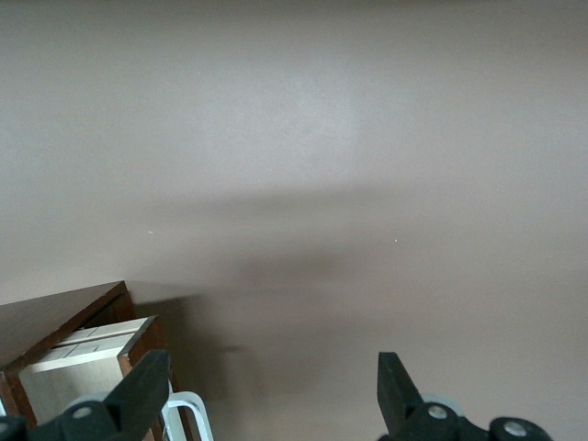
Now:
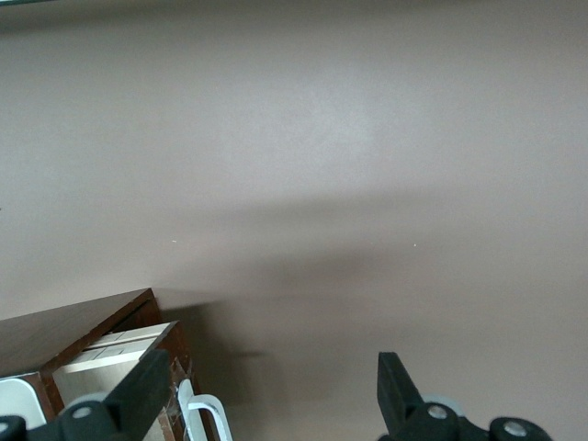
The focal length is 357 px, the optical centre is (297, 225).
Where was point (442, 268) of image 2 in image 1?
[421, 263]
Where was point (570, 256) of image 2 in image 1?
[539, 253]
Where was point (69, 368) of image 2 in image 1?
[37, 368]
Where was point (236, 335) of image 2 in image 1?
[214, 330]
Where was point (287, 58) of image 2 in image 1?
[274, 46]
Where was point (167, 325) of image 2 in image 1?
[145, 320]
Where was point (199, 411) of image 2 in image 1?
[178, 408]
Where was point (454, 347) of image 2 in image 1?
[430, 340]
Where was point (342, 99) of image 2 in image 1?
[328, 92]
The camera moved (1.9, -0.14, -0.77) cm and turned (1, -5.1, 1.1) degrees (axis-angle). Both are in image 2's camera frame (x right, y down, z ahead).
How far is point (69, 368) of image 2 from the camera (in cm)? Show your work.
In image 1: (37, 368)
Lens distortion: small
Corrected for the turn = (37, 368) rotated by (-1, 5.1, -1.1) degrees = (84, 371)
Disparity in x = 84 − 69 = 15 px
Pixels from centre = 84 − 297 = -213 px
Depth = (focal length × move right − pixels from centre × move ahead) / disparity = (357 × 1.9 − (-213) × (-0.77)) / 15 = (678.3 − 164.01) / 15 = 514.29 / 15 = 34.3 cm
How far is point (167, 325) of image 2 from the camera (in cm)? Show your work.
In image 1: (145, 320)
Lens distortion: small
Corrected for the turn = (145, 320) rotated by (-1, 5.1, -1.1) degrees = (182, 326)
Disparity in x = 182 − 167 = 15 px
Pixels from centre = 182 − 297 = -115 px
Depth = (focal length × move right − pixels from centre × move ahead) / disparity = (357 × 1.9 − (-115) × (-0.77)) / 15 = (678.3 − 88.55) / 15 = 589.75 / 15 = 39.3 cm
